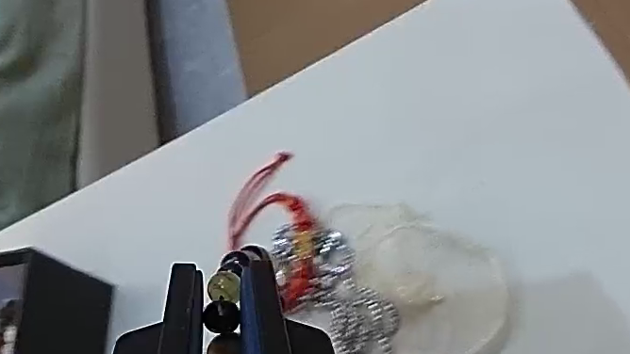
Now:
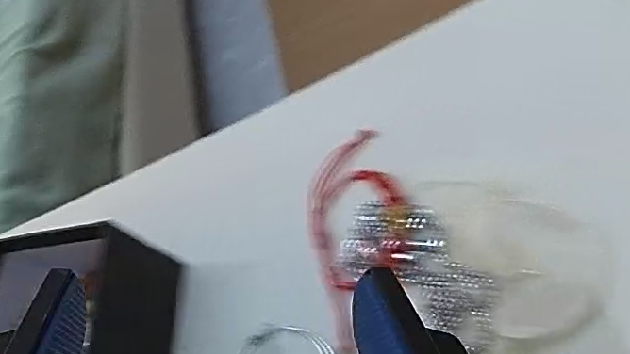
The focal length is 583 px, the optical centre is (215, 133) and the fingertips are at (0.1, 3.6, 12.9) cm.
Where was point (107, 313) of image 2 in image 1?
[26, 338]
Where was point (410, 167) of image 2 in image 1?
[324, 190]
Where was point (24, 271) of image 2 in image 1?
out of view
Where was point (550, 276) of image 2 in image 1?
[454, 303]
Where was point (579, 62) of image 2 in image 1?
[497, 79]
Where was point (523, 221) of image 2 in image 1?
[429, 246]
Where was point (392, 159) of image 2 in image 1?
[304, 182]
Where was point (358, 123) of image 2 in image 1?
[279, 145]
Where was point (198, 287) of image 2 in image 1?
[125, 309]
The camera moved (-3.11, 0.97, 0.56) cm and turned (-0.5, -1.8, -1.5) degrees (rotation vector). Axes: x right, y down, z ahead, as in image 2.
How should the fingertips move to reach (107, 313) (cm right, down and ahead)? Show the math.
Same point in image 1: (26, 338)
Lens distortion: too large to triangulate
Depth by eye ≈ 24.0 cm
Right of the camera ≈ -4.7 cm
Down from the camera ≈ 7.8 cm
Offset = (right, down, depth) - fingertips = (-4.7, 7.8, 24.0) - (0.1, 3.6, 12.9) = (-4.8, 4.2, 11.1) cm
Would the fingertips close on that exact spot? no
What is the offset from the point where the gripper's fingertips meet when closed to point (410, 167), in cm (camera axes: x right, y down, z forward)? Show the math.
Same point in image 1: (324, 190)
Lens distortion: too large to triangulate
Depth by eye ≈ 24.5 cm
Right of the camera ≈ 8.6 cm
Down from the camera ≈ 1.5 cm
Offset = (right, down, depth) - fingertips = (8.6, 1.5, 24.5) - (0.1, 3.6, 12.9) = (8.5, -2.1, 11.6) cm
Would the fingertips close on that exact spot? no
